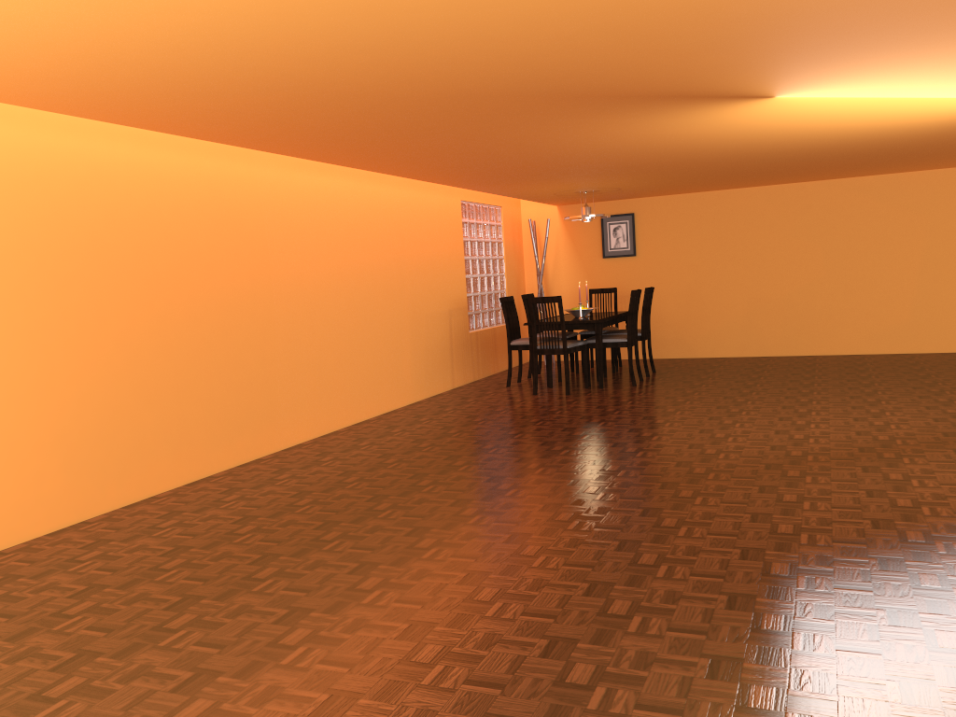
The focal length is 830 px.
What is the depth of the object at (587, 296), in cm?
769.8
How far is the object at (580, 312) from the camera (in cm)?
745.3
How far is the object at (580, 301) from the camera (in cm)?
716.9
